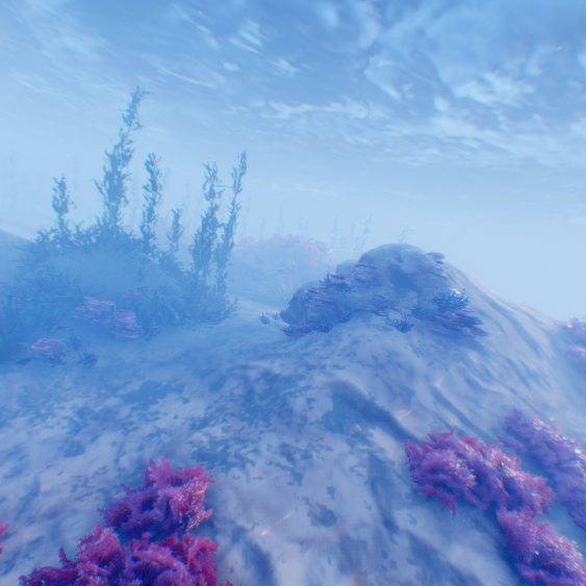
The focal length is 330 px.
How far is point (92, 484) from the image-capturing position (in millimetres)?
6005

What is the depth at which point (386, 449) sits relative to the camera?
6.35 m

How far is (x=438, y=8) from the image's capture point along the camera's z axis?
38.6 ft

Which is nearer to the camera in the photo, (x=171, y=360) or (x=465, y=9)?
(x=171, y=360)

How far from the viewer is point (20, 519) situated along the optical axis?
5216 millimetres

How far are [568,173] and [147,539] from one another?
105ft

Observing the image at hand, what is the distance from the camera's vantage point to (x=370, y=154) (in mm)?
29720

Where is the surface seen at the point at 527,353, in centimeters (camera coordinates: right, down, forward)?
(684, 179, 992)

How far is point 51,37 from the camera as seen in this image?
1946 cm

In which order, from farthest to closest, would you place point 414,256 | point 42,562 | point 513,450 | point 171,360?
point 414,256 > point 171,360 > point 513,450 > point 42,562

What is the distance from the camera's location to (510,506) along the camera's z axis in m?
5.53

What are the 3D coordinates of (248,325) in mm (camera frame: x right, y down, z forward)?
(-1955, 1426, 14325)

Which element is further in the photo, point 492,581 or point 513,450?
point 513,450

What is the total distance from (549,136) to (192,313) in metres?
21.9

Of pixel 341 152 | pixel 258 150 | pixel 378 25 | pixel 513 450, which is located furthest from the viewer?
pixel 258 150

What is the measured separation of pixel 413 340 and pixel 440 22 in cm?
1156

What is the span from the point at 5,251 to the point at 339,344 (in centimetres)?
1362

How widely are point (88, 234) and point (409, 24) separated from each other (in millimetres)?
14721

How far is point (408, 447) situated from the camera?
5.92 metres

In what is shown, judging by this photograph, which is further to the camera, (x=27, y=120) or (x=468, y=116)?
(x=27, y=120)

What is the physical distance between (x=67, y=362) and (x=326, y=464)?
8.47 metres

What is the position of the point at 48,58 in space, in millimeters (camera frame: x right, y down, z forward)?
(-16668, -15882, 22616)

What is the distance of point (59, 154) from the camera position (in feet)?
258
